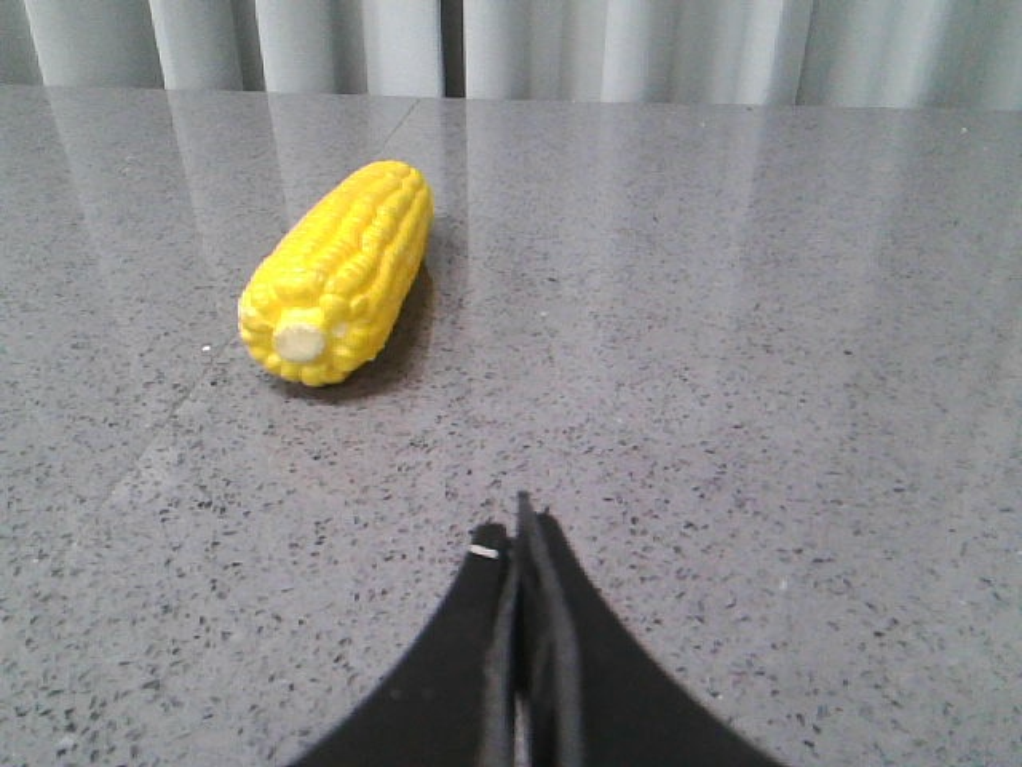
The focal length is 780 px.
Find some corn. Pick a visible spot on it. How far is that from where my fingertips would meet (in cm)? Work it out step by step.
Where the fingertips would meet: pixel (525, 580), depth ≈ 11.7 cm
Corn: pixel (337, 272), depth ≈ 25.4 cm
Ahead = object depth − fingertip depth = 25.4 − 11.7 = 13.7 cm
Right of the fingertips ≈ -5.7 cm
Down from the fingertips ≈ -6.2 cm
Straight-line distance = √(ahead² + right² + down²) = √(13.7² + (-5.7)² + (-6.2)²) = 16.1 cm
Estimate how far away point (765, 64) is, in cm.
64.8
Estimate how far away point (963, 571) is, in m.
0.20
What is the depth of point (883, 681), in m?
0.17
